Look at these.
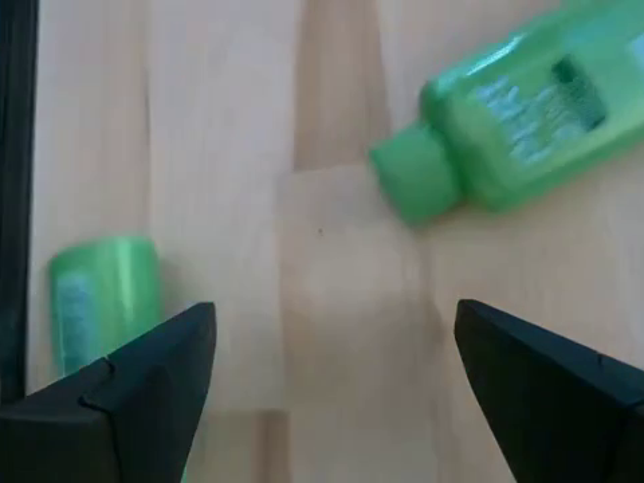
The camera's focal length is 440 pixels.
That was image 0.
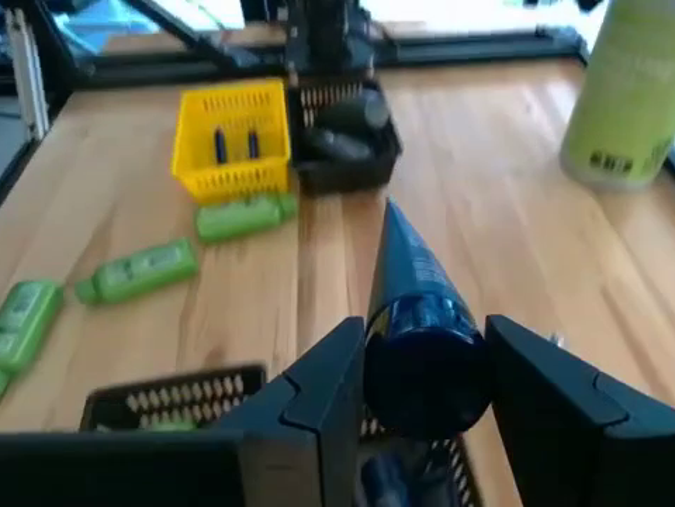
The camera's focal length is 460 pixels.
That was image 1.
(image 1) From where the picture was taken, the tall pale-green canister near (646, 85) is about 36.8cm away.
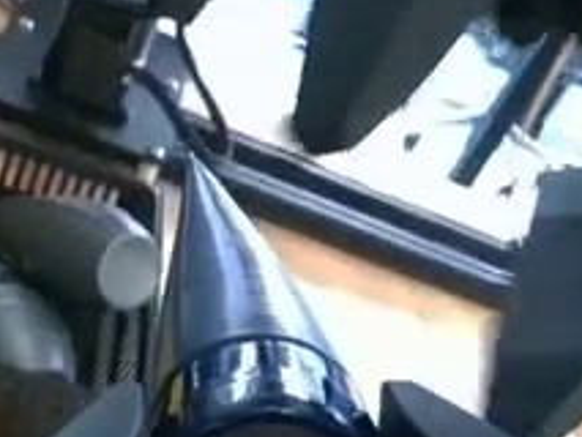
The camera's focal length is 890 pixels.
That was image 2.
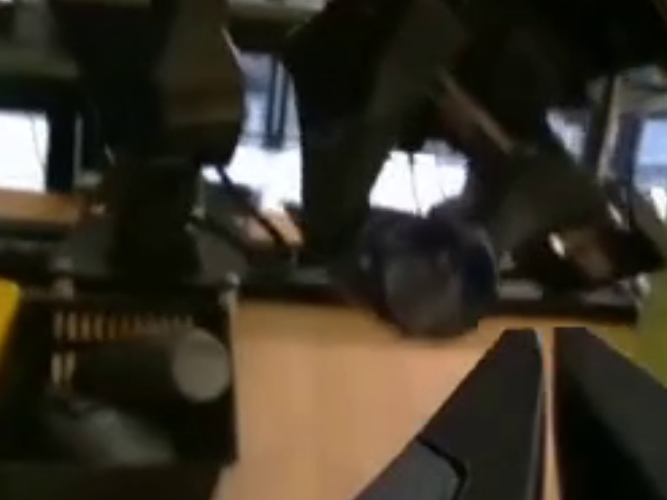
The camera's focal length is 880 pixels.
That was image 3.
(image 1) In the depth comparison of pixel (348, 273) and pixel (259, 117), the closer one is pixel (348, 273).
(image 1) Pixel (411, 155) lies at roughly 52.2cm from the camera.
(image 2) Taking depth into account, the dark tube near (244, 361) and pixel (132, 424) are 1.7cm apart.
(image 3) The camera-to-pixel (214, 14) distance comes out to 57.5cm.
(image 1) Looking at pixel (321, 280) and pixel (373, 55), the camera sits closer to pixel (321, 280).
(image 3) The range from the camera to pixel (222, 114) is 59.7cm.
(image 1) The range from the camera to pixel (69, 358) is 38.8cm.
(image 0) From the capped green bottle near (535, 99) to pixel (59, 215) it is 15.2cm.
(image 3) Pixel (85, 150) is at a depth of 101.5cm.
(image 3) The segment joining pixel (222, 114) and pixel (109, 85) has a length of 42.6cm.
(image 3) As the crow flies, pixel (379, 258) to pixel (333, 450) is 31.3cm.
